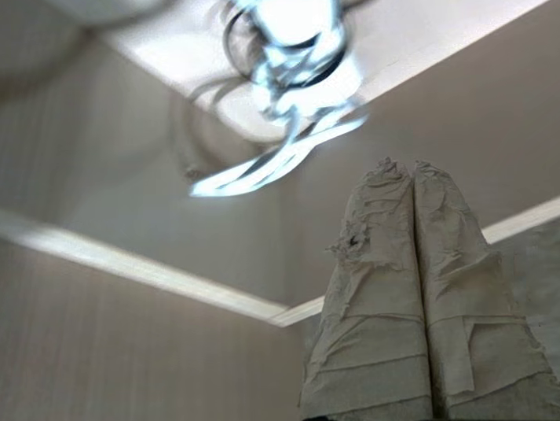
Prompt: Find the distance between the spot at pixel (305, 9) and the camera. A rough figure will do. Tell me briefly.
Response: Roughly 22cm from the viewpoint.

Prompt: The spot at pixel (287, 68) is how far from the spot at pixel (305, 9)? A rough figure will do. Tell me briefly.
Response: Looks like 4cm.

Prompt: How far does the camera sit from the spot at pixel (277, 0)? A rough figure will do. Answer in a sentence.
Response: It's 21cm away.

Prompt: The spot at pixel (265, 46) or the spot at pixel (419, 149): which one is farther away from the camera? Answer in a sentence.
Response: That would be the spot at pixel (419, 149).

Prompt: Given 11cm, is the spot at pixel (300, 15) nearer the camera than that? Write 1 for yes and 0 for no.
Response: 0

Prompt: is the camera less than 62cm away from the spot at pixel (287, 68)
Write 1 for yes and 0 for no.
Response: 1

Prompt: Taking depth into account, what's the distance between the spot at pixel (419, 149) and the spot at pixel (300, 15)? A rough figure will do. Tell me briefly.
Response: Looks like 12cm.

